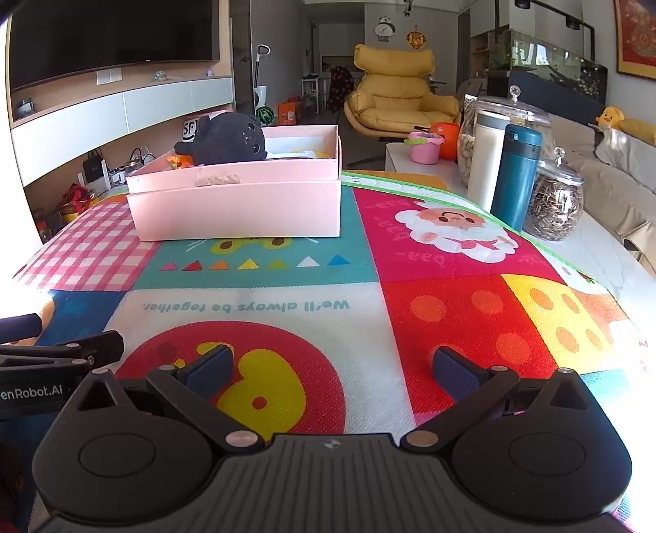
Question: Tell me the distance between the box seen at (238, 205) and the teal flask seen at (517, 176). Use millimeters.
Answer: About 404 mm

Question: Can you tell how far the seed jar seen at (556, 205) is from the camera in millimeters?
Answer: About 460 mm

Question: What's the distance between the pink cup seen at (424, 148) and the seed jar seen at (556, 205) in millimeters?
Answer: About 500 mm

Question: how far apart the plush seen at (230, 140) and the mat seen at (451, 304)
Use millimeters.
Answer: About 223 mm

Question: Depth reading at the white bottle seen at (486, 160) in millimeters?
Answer: About 487 mm

Question: Could you figure out which of the spot at pixel (486, 101) and the plush seen at (230, 140) is farther away?
Answer: The spot at pixel (486, 101)

Question: Depth of the mat seen at (451, 304) from the viewer in millimeters?
Answer: About 185 mm

